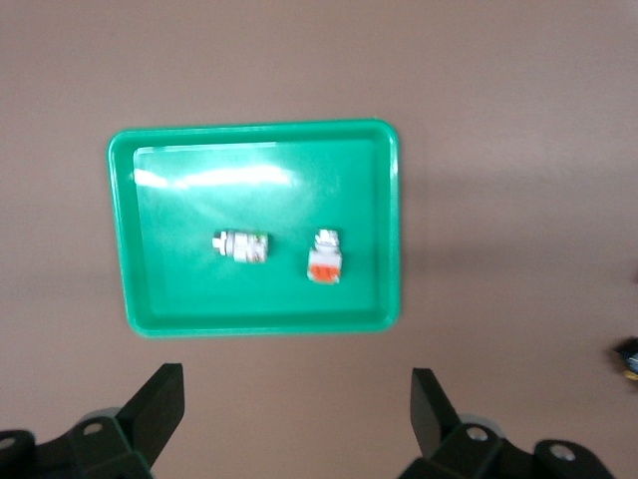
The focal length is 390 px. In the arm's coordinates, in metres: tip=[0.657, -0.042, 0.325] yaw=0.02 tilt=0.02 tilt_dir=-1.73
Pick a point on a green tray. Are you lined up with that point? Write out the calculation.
Green tray: pixel (286, 180)
Where the gripper would land: (314, 269)
Gap right in the picture ≈ -0.032 m
Gap up in the picture ≈ 0.105 m
Picture right, in the arm's axes = (cos(yaw), sin(yaw)) = (cos(0.02), sin(0.02)) = (1.000, 0.020)
Picture up, in the arm's axes = (-sin(yaw), cos(yaw)) = (-0.020, 1.000)
Move = gap right * picture right + gap up * picture up = -0.032 * (1.000, 0.020) + 0.105 * (-0.020, 1.000) = (-0.034, 0.104) m
Target = tip + move = (0.657, -0.042) + (-0.034, 0.104) = (0.623, 0.062) m
Length of the move = sqrt((-0.034)^2 + 0.104^2) = 0.109 m
Lined up (within 0.02 m)? 0.109 >= 0.02, so no
